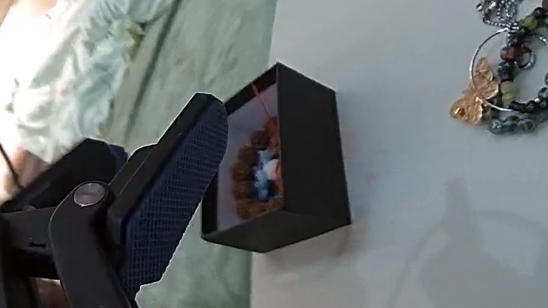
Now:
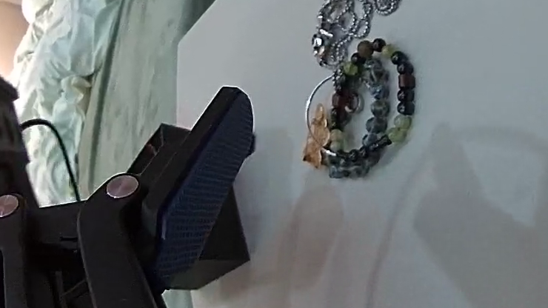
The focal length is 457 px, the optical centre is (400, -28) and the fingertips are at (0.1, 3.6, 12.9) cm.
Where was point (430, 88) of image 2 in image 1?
out of view
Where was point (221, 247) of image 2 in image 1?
[314, 208]
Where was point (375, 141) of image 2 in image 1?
out of view
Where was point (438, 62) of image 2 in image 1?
out of view
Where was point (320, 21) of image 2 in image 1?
out of view
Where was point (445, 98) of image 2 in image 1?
out of view
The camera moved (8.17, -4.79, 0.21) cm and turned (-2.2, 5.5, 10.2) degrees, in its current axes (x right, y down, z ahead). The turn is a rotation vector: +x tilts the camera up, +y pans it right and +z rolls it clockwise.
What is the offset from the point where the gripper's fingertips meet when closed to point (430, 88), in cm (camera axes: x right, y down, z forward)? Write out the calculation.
In image 1: out of view, so can't triangulate
Depth by eye ≈ 22.9 cm
Right of the camera ≈ 1.5 cm
Down from the camera ≈ 6.0 cm
From the fingertips = (right, down, depth) − fingertips = (1.5, 6.0, 22.9) − (0.1, 3.6, 12.9) = (1.4, 2.4, 10.0) cm
Would the fingertips close on that exact spot? no
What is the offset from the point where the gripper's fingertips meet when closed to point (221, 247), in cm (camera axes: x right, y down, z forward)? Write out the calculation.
In image 1: (314, 208)
Lens distortion: too large to triangulate
Depth by eye ≈ 26.7 cm
Right of the camera ≈ -12.9 cm
Down from the camera ≈ 19.9 cm
From the fingertips = (right, down, depth) − fingertips = (-12.9, 19.9, 26.7) − (0.1, 3.6, 12.9) = (-13.0, 16.3, 13.8) cm
Would the fingertips close on that exact spot? no
